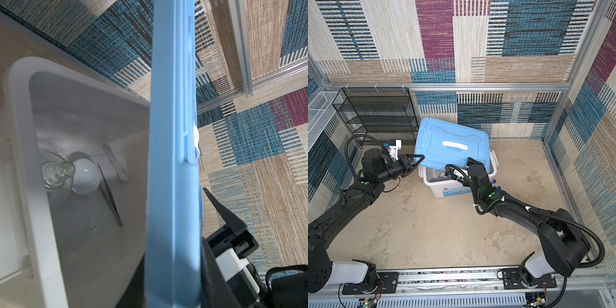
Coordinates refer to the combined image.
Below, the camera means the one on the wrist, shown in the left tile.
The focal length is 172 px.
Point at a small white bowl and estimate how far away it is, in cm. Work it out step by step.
Location: (85, 176)
Edge pixels: (73, 176), (101, 177)
Size in pixels = √((101 - 73)² + (177 - 176)²) = 28 px
Physical size ≈ 5.6 cm
Distance = focal length × physical size / size in pixels = 172 × 5.6 / 28 = 34.4 cm
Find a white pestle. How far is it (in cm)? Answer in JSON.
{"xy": [115, 165], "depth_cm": 43.7}
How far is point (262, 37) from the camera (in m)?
0.527
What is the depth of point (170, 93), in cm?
7.1
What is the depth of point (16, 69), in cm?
14.0
